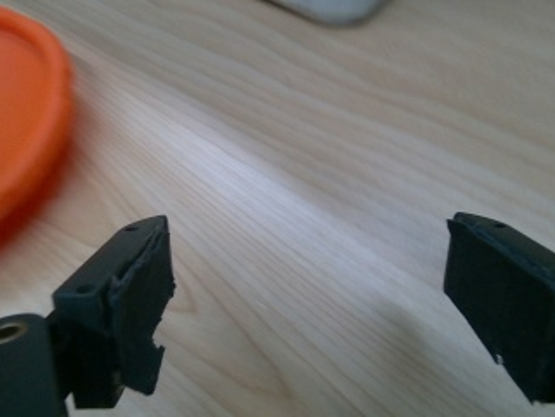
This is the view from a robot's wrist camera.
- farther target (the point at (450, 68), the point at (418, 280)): point at (450, 68)
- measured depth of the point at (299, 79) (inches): 7
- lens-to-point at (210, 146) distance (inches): 6
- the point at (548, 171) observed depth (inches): 6
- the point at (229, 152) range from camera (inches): 6
